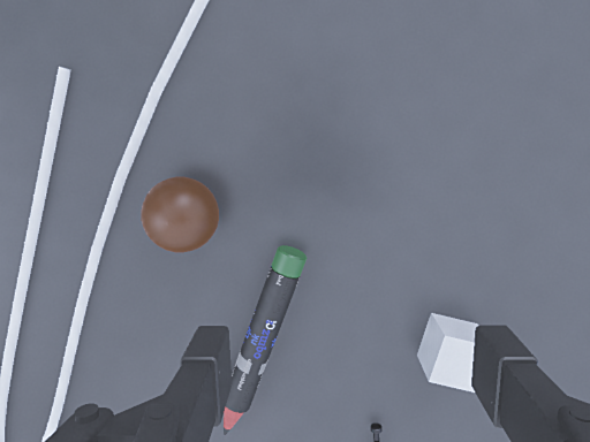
Operator: For the next grasp on the cube, shift left or shift right?
Robot: right
Operator: How far laterally do the gripper fingers have to travel to be aligned with the bolt (mm)? A rough figure will do. Leave out the unit. Count right as positive.
Robot: +32
Operator: left/right distance from the fingertips to the ball
[mm] A rough figure will do. Leave out the unit. Use signs: + is right.
Robot: -80
Operator: Q: fingertip offset to point (13,111) in gripper frame (mm)? A rough figure will do. Leave out the unit. Positive means right and up and forward.
Robot: -187, +69, +152
Operator: Where's point (82,219) relative to you, gripper frame, all three ways (mm)? A rough figure will do. Leave out the unit. Count right and up and forward as positive.
Robot: -153, +4, +153
Operator: What forward advance puts the fingertips level with the bolt (mm)? A rough figure will do. Leave out the unit.
Robot: 148
